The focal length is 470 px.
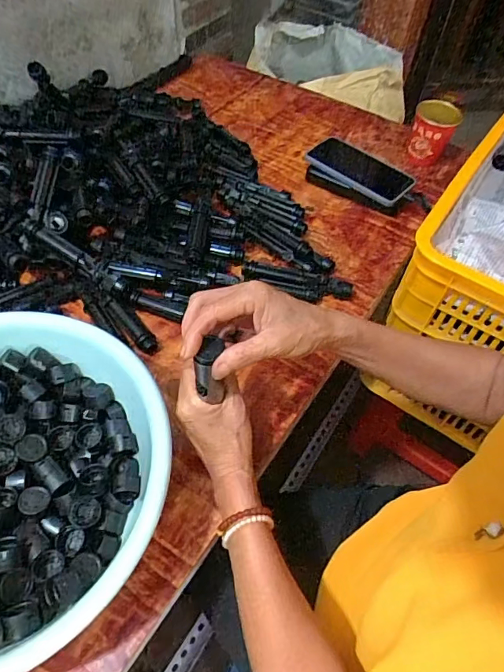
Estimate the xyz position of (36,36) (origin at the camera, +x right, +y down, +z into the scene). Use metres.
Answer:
(-0.320, -0.445, 0.691)

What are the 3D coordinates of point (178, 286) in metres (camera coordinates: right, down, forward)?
(-0.090, -0.060, 0.569)

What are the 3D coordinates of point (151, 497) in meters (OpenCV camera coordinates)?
(-0.081, 0.131, 0.377)

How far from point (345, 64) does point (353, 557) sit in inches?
42.85

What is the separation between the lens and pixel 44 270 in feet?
1.934

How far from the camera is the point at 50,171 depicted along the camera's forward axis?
59.1 centimetres

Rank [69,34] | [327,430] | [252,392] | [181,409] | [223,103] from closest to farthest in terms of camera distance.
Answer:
[181,409] → [252,392] → [69,34] → [223,103] → [327,430]

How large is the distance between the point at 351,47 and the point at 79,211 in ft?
2.750

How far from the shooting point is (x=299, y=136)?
80.2cm

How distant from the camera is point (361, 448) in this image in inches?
42.10

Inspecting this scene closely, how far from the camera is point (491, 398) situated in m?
0.434

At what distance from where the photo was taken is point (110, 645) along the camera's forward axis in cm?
38.7

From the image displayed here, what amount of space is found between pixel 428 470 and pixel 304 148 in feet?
2.374

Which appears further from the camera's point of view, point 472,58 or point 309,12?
point 472,58

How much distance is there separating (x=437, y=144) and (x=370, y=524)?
22.74 inches

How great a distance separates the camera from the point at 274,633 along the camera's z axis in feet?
1.123

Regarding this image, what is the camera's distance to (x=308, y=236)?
0.668 m

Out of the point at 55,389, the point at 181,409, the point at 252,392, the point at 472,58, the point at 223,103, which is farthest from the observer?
the point at 472,58

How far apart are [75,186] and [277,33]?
72.3 cm

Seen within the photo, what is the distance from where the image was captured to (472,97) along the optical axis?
190.5 cm

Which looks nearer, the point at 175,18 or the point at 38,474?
the point at 38,474

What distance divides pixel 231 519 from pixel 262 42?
3.412 feet
